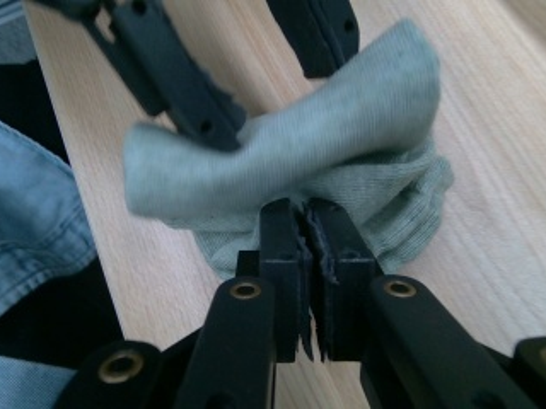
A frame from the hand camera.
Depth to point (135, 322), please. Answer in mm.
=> That's 122 millimetres.
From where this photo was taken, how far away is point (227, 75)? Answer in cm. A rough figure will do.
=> Approximately 15 centimetres.
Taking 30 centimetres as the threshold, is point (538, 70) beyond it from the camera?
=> No
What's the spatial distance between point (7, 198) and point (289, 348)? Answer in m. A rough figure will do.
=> They're about 0.22 metres apart.
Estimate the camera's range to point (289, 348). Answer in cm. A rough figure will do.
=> The camera is 6 centimetres from point (289, 348).
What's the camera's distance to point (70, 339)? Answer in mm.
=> About 184 millimetres from the camera.
